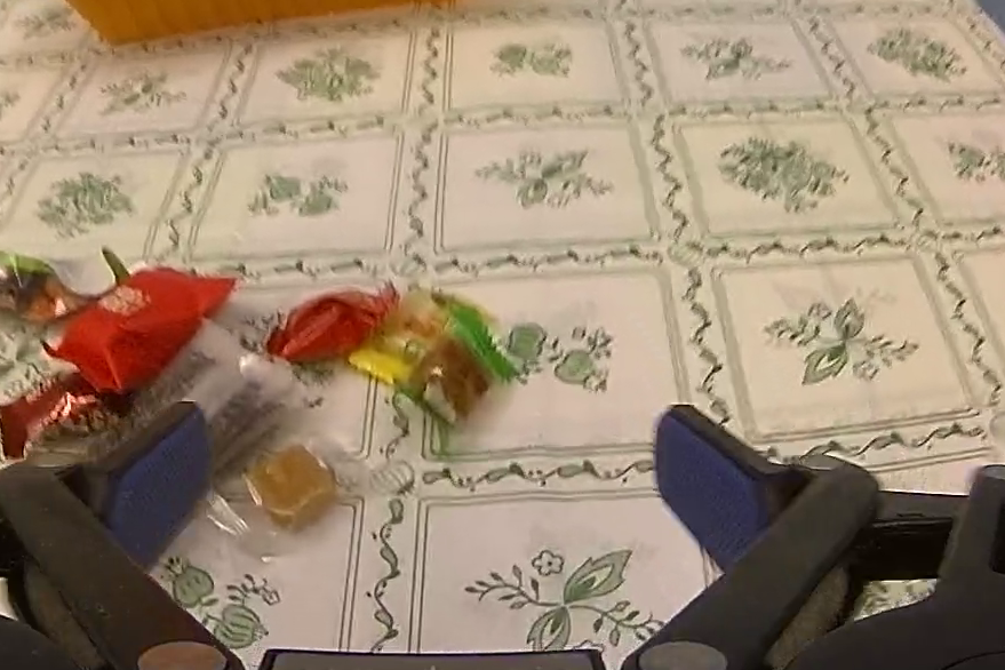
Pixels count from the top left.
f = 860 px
The smaller candy at <296, 487> measures 2.4cm across.
